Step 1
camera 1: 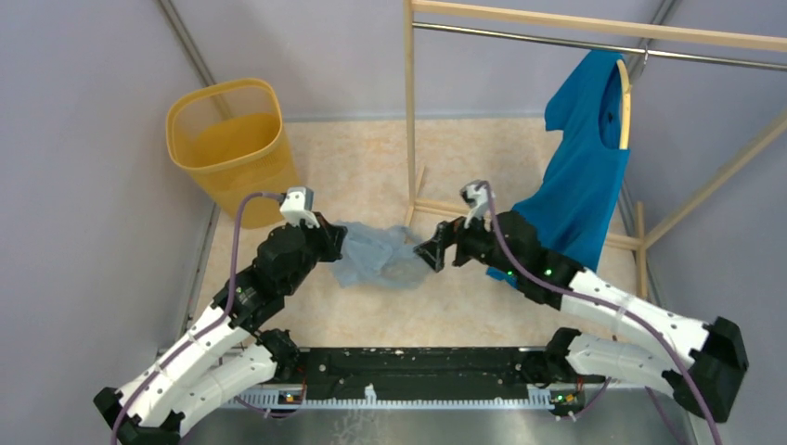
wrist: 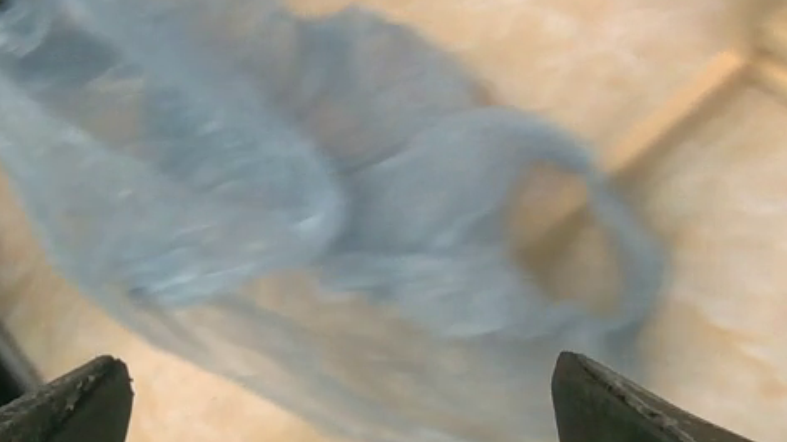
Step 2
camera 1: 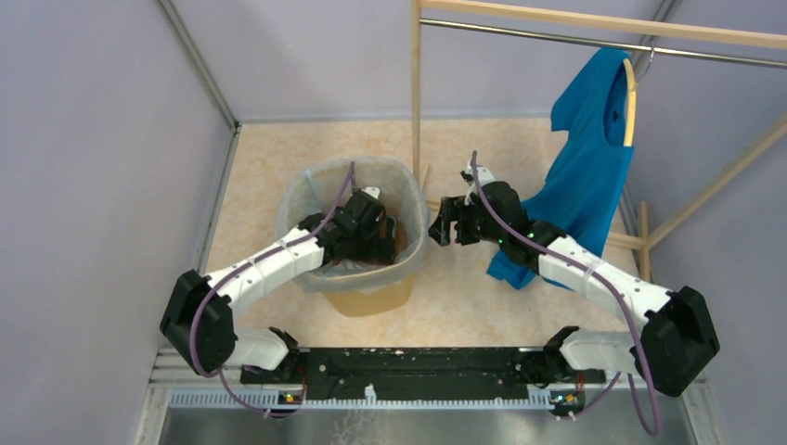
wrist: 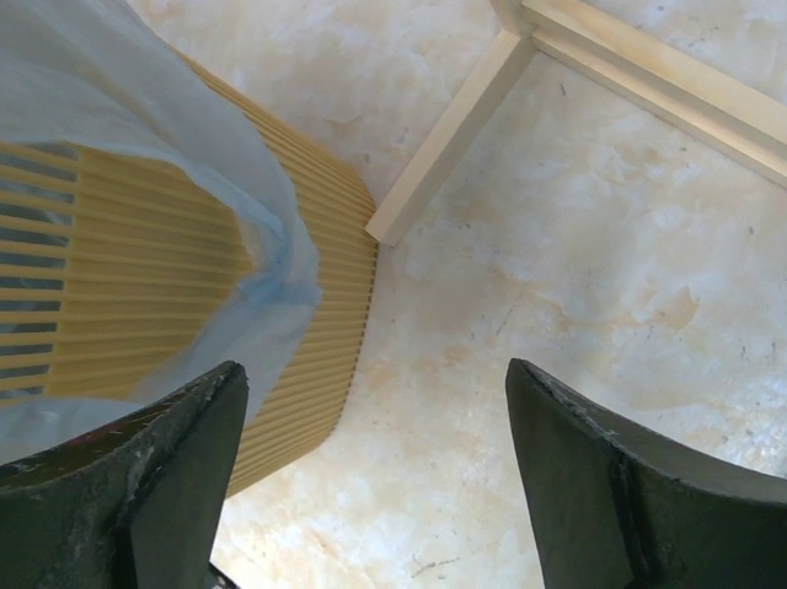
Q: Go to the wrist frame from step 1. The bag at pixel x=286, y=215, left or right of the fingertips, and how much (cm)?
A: left by 2.0 centimeters
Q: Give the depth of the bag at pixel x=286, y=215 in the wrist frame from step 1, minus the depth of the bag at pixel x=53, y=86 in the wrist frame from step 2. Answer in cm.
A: 11.6 centimeters
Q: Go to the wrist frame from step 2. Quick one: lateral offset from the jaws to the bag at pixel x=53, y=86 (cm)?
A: left by 7.5 centimeters
